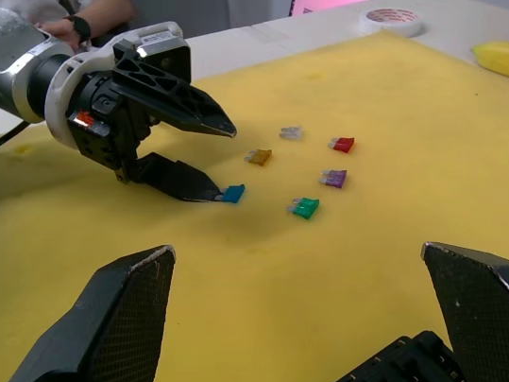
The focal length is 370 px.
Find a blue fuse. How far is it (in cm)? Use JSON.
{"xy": [233, 193], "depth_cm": 28.0}
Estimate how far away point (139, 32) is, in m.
0.270
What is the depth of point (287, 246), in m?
0.238
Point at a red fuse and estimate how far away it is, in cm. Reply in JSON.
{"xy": [343, 145], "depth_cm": 32.2}
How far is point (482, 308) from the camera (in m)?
0.077
